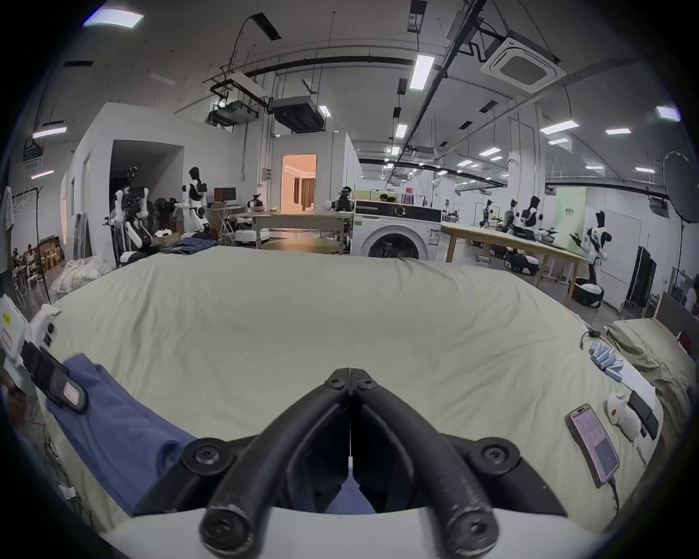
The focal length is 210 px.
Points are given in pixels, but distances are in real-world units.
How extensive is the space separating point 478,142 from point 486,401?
31.169 feet

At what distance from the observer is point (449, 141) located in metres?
6.98

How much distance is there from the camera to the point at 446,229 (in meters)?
1.27

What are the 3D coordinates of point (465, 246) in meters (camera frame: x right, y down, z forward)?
(3.297, -0.932, 5.275)

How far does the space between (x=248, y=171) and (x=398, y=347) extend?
21.547ft

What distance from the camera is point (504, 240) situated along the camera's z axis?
1.19 m

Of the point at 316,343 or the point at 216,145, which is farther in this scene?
the point at 216,145

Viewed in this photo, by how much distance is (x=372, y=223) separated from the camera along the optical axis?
51.43 inches

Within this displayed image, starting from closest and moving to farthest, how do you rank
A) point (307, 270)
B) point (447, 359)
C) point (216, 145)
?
1. point (447, 359)
2. point (307, 270)
3. point (216, 145)

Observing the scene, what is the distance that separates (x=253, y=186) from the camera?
5.26 m

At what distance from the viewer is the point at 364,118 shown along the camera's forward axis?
6.70 metres

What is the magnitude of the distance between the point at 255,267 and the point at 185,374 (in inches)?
21.16

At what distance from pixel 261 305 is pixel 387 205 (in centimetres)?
106.3

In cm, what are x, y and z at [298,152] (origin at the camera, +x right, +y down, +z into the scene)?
(-158.3, -393.9, 553.3)

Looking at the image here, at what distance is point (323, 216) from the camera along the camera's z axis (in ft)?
4.59

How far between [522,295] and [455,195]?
785.1 cm

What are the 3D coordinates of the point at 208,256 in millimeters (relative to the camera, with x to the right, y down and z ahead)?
(-669, -110, 833)

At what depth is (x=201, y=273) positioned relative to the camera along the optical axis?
24.10 inches

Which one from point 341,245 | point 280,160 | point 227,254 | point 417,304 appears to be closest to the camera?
point 417,304

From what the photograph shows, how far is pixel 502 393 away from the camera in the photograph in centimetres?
23.1

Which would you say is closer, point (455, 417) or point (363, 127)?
point (455, 417)

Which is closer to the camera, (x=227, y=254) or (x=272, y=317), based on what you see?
(x=272, y=317)

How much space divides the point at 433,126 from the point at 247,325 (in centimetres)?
994.8
